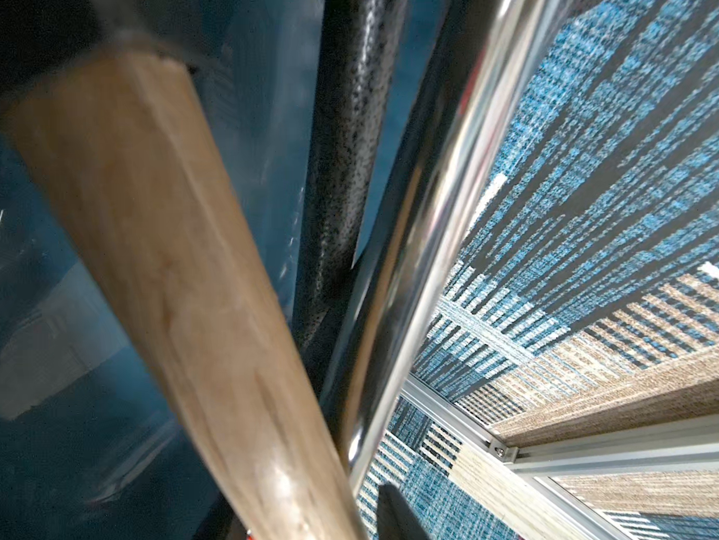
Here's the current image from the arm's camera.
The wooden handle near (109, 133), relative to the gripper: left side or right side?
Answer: Left, that's it.
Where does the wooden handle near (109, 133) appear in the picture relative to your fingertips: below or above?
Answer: The wooden handle near (109, 133) appears above the fingertips in the picture.
